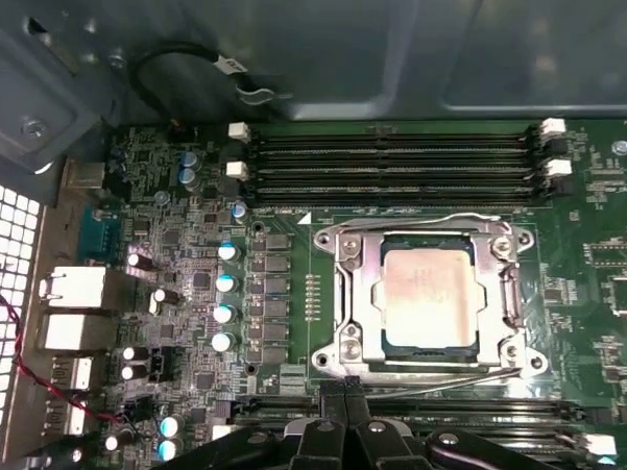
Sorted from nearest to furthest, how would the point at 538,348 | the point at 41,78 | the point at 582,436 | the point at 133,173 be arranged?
the point at 41,78, the point at 582,436, the point at 538,348, the point at 133,173

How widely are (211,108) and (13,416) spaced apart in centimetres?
15.4

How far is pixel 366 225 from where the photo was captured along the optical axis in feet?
0.64

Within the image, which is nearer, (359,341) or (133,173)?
(359,341)

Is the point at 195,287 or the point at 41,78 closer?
the point at 41,78

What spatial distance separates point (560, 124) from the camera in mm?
186

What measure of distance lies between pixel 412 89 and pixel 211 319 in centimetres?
14.1

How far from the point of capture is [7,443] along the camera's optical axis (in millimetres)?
151

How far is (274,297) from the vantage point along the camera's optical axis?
7.53 inches

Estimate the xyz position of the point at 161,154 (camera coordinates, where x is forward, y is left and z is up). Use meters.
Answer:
(0.215, 0.079, 0.042)

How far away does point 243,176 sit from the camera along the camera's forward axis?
0.628 feet

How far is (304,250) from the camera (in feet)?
0.65

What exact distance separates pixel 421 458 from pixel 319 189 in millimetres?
136

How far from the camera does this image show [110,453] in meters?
0.18

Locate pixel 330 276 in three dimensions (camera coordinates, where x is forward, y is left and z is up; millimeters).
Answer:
(193, -8, -19)

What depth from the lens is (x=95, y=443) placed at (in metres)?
0.18

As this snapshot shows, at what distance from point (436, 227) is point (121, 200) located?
153mm

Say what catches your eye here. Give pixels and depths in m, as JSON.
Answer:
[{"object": "silvery cpu cover", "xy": [366, 286], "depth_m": 0.186}]
